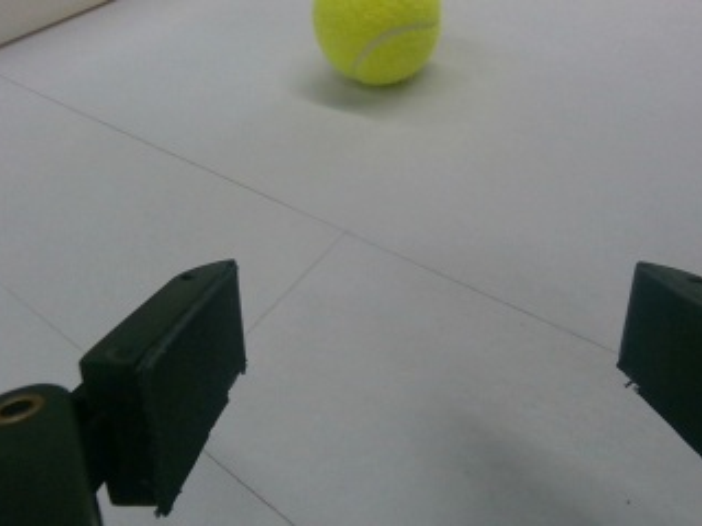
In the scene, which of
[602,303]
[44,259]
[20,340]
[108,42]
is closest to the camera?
[602,303]

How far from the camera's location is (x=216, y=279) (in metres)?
0.091

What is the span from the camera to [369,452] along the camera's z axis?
135 millimetres

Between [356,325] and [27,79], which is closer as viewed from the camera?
[356,325]

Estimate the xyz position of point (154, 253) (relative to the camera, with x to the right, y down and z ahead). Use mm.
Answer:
(-79, -4, 199)

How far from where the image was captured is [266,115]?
0.849 ft

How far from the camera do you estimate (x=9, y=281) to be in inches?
7.80

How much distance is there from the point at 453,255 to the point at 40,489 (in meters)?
0.148

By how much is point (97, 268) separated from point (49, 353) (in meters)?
0.039

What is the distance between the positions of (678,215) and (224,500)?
0.189m

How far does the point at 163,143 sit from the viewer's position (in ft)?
0.825

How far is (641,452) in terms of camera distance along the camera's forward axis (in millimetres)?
124

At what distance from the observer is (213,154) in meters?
0.240

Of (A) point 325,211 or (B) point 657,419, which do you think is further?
(A) point 325,211

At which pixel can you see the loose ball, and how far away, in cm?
[378,38], 22.6 cm

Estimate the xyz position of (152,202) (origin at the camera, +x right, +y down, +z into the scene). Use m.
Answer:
(-0.088, -0.027, 0.220)

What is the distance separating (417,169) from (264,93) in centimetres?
11.3

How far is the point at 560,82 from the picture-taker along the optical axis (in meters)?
0.249
